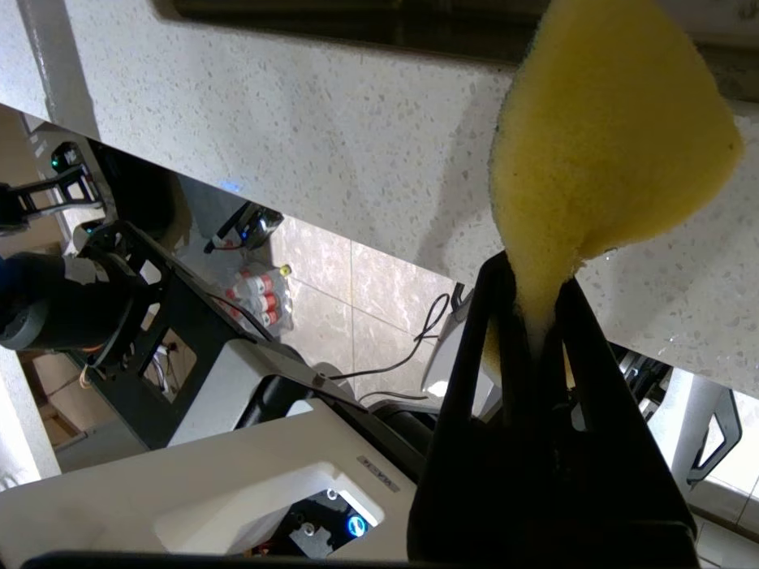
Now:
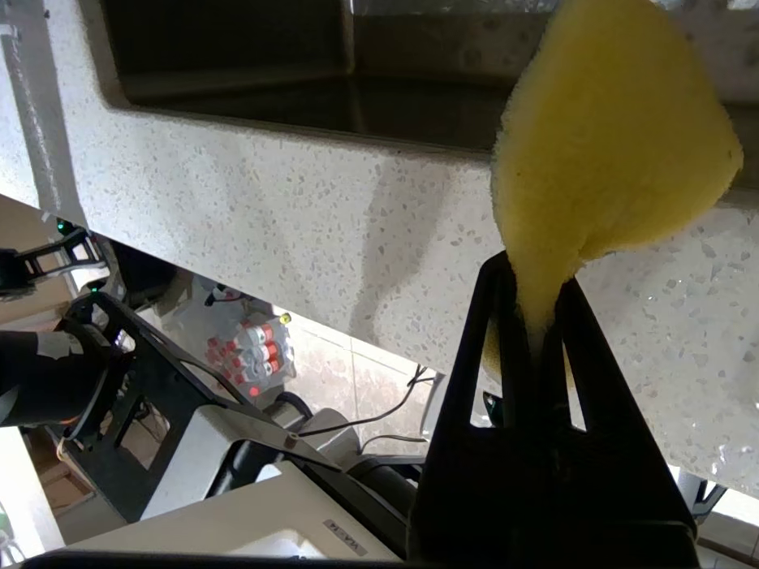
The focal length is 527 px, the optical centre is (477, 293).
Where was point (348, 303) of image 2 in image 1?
[419, 230]
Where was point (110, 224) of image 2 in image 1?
[150, 145]
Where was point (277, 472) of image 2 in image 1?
[308, 407]
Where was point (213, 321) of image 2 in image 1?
[211, 269]
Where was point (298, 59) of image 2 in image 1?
out of view
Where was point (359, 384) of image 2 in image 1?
[357, 339]
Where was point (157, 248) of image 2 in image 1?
[202, 172]
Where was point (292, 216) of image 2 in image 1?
[366, 138]
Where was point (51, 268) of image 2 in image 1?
[44, 205]
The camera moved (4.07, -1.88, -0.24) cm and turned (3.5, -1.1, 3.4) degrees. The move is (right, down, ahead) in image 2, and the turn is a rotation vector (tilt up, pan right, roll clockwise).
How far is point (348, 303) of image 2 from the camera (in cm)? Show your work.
Same point in image 1: (419, 230)
Lens distortion: small
With the camera's turn undone = (419, 230) rotated by (-3.5, 1.1, -3.4) degrees = (427, 266)
Shift in x = 427 − 348 = 79 px
Pixels from centre = 427 − 477 = -50 px
Depth = (focal length × move right − pixels from centre × move ahead) / shift = (527 × 4.07 − (-50) × (-0.24)) / 79 = (2144.89 − 12) / 79 = 2132.89 / 79 = 27.0 cm
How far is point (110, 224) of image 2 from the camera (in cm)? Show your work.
Same point in image 1: (150, 145)
Lens distortion: small
With the camera's turn undone = (150, 145) rotated by (-3.5, 1.1, -3.4) degrees = (161, 199)
Shift in x = 161 − 110 = 51 px
Pixels from centre = 161 − 477 = -316 px
Depth = (focal length × move right − pixels from centre × move ahead) / shift = (527 × 4.07 − (-316) × (-0.24)) / 51 = (2144.89 − 75.84) / 51 = 2069.05 / 51 = 40.6 cm
